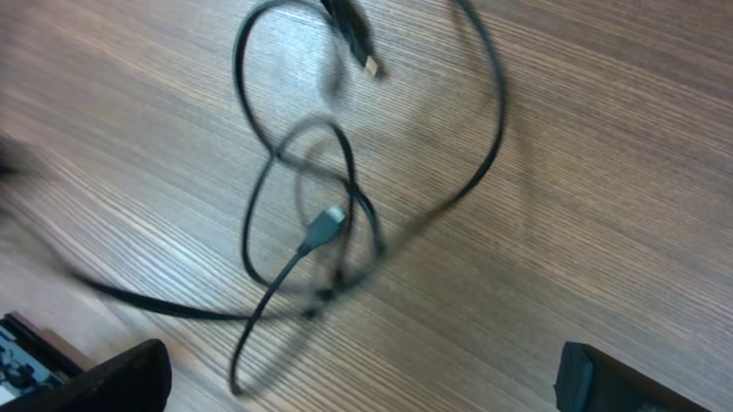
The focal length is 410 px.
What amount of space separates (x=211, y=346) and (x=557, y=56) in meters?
0.40

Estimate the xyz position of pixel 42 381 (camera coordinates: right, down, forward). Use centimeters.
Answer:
(-37.2, 20.1, 46.5)

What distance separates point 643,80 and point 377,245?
0.22 m

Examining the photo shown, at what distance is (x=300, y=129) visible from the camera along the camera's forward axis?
35.1 centimetres

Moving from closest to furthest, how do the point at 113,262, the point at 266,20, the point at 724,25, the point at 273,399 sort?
1. the point at 724,25
2. the point at 266,20
3. the point at 273,399
4. the point at 113,262

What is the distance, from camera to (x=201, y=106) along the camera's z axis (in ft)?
1.26

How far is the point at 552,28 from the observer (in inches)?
10.97

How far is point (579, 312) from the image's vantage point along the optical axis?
29.1 cm

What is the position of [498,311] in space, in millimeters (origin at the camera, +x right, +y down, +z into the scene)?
(101, 81, 311)

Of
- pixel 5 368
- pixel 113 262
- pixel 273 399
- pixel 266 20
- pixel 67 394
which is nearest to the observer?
pixel 67 394

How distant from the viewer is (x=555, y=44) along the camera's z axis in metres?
0.28

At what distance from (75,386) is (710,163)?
332 millimetres

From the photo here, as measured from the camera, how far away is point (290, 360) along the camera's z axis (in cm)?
38.0

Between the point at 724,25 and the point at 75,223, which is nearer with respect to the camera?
the point at 724,25

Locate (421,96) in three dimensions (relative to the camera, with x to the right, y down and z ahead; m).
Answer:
(0.042, -0.083, 0.313)

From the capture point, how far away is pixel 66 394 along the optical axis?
66mm

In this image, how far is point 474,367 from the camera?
1.054ft

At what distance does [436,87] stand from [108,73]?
1.104 feet

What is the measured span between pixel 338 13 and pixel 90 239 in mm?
363

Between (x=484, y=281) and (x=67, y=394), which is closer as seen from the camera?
(x=67, y=394)

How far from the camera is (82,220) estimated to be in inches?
17.81

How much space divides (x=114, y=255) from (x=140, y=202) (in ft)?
0.24

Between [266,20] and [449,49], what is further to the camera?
[266,20]
